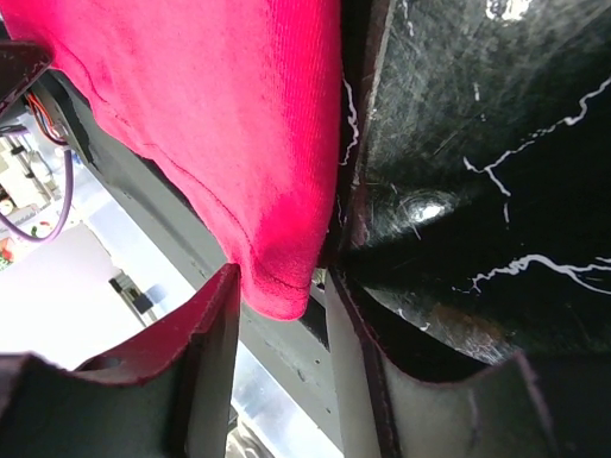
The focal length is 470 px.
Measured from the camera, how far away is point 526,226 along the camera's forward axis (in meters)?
0.082

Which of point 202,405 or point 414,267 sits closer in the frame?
point 202,405

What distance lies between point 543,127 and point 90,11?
0.526 ft

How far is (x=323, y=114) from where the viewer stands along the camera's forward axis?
0.310ft

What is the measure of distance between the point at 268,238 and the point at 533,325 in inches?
2.87

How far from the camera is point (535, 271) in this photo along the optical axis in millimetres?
86

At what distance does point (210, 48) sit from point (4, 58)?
16.7cm

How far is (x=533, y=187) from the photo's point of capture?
7.6 cm

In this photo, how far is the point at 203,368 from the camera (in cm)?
8.2

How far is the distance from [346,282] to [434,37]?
6.9 cm

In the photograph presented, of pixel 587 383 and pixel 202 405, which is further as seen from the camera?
pixel 202 405

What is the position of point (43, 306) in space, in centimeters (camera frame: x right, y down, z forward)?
(-118.2, 34.8, 205.3)

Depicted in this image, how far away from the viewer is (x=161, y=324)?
0.094m

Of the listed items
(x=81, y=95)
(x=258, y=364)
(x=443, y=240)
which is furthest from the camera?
(x=258, y=364)

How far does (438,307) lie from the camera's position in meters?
0.118

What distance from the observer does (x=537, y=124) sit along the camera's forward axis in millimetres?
68

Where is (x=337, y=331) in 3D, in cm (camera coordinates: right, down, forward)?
(0.8, 2.6, 11.9)

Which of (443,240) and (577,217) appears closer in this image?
(577,217)

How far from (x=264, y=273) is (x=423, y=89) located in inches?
3.37

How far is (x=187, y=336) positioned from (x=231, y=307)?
33 millimetres

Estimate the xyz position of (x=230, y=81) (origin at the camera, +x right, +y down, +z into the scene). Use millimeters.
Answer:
(-19, -36, 112)

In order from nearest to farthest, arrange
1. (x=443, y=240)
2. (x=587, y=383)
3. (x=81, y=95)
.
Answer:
(x=587, y=383), (x=443, y=240), (x=81, y=95)

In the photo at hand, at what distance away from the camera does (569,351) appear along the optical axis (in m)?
0.092
